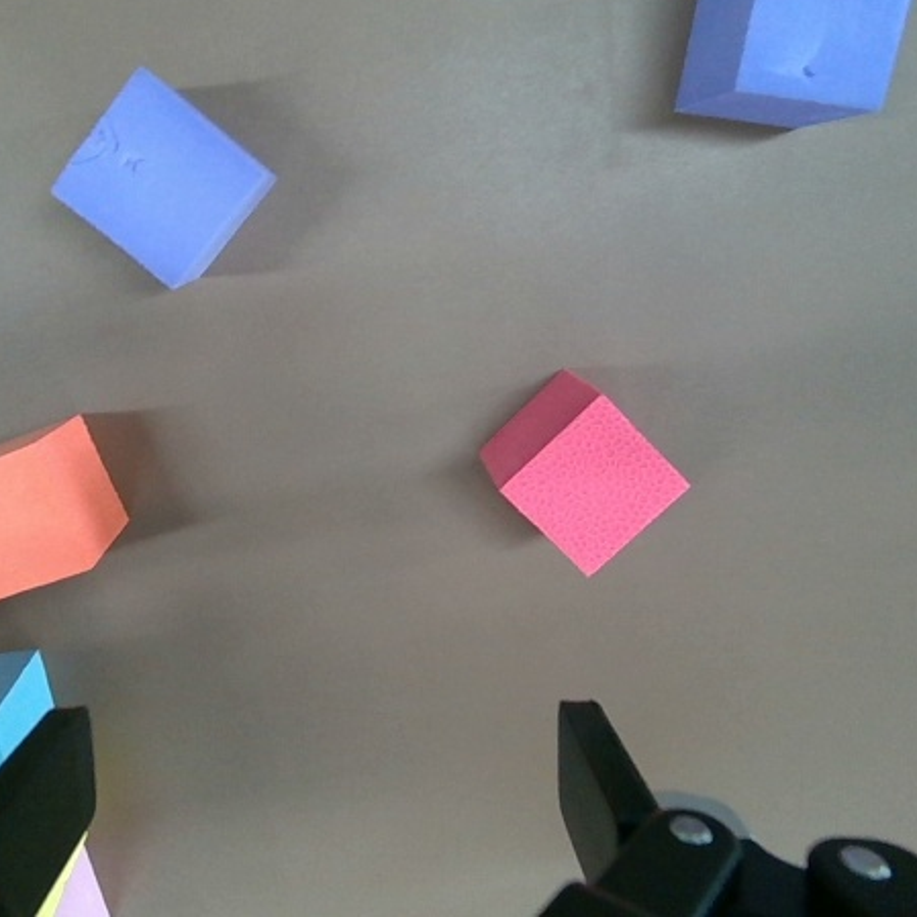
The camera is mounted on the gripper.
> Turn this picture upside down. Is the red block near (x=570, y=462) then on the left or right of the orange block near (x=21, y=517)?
left
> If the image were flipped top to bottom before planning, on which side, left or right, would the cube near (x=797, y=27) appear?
right
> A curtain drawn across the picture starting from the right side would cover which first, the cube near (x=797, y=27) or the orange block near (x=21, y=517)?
the cube
